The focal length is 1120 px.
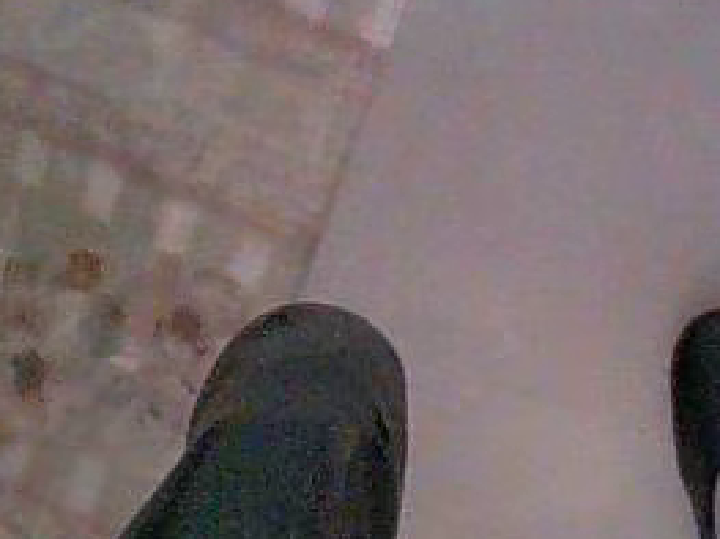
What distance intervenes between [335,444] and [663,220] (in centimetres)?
54.9

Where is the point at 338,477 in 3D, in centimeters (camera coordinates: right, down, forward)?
(-0.1, 1.3, 7.3)

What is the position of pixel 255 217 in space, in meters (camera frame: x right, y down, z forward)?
(-0.056, -0.029, 0.659)

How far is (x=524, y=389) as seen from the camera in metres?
0.62

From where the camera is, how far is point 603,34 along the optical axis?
1.962 feet

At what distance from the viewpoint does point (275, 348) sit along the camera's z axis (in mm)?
93

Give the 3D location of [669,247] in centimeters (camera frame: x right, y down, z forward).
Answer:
(17.0, -1.2, 59.7)

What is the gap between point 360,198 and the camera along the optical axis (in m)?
0.64

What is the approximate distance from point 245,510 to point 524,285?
0.56 meters

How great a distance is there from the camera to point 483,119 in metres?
0.62

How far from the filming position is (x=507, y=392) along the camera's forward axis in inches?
24.65

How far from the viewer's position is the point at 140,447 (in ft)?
2.25

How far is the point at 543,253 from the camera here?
61.6 centimetres

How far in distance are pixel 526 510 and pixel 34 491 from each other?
29.8cm

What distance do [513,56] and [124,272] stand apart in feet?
0.85

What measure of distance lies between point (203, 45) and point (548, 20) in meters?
0.20

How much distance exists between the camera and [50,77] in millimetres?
686
